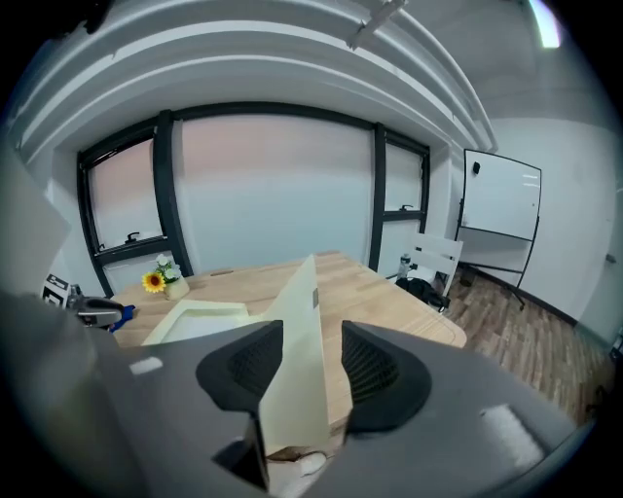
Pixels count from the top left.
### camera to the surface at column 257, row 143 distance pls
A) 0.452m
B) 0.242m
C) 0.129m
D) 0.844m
D

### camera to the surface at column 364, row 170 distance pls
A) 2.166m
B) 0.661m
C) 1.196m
C

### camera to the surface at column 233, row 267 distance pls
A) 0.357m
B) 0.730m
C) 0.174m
B

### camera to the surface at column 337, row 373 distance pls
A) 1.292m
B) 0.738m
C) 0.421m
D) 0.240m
D

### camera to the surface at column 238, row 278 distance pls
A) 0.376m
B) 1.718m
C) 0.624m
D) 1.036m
C

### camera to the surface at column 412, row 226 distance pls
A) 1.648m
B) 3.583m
A

